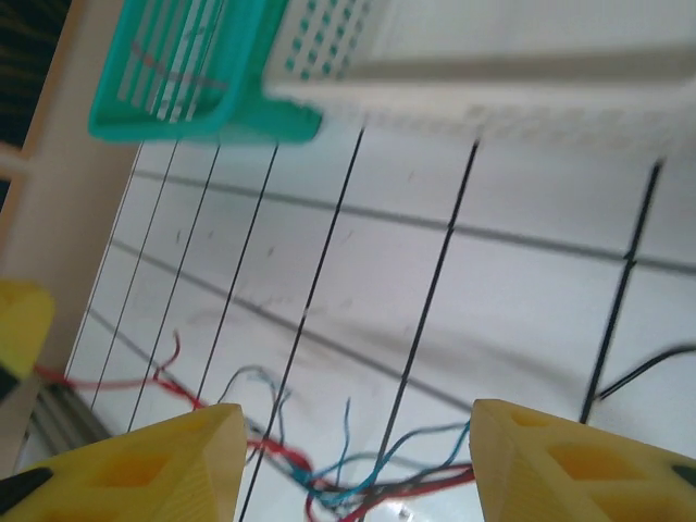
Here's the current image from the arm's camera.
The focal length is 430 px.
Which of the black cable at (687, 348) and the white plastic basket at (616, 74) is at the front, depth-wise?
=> black cable
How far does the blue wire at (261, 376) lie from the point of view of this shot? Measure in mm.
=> 351
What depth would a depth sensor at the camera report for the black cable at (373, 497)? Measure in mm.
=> 267
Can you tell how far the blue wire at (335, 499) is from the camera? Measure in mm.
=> 283
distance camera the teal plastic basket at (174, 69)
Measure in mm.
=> 472
